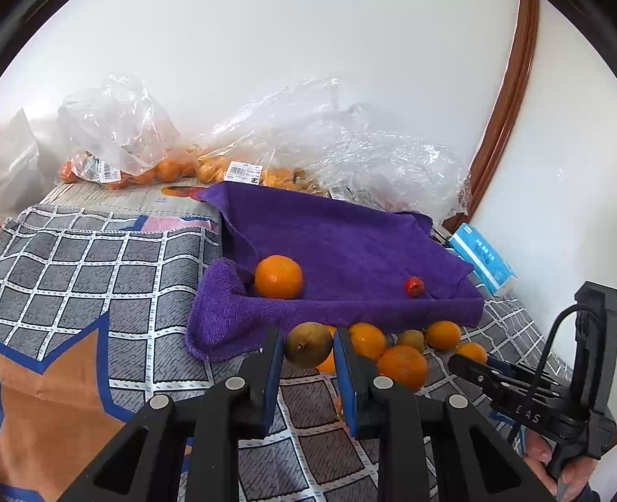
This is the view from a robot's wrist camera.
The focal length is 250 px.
Q1. If I drew a straight line from the spot at pixel (x=193, y=144) to the greenish fruit at (x=309, y=344), how long would it be?
A1. 394 millimeters

Q2. So how far is the spot at pixel (x=318, y=451) from the spot at pixel (x=399, y=153)?
A2. 406 millimeters

Q3. Is the spot at pixel (x=318, y=451) nearer to the camera than the spot at pixel (x=291, y=148), or the other way round?
A3. The spot at pixel (x=318, y=451)

Q4. how much behind the greenish fruit at (x=309, y=344) is the spot at pixel (x=521, y=301)
A4. 374 millimeters

Q5. how far away is the spot at pixel (x=336, y=98) from the camera in this shot
A5. 348 millimeters

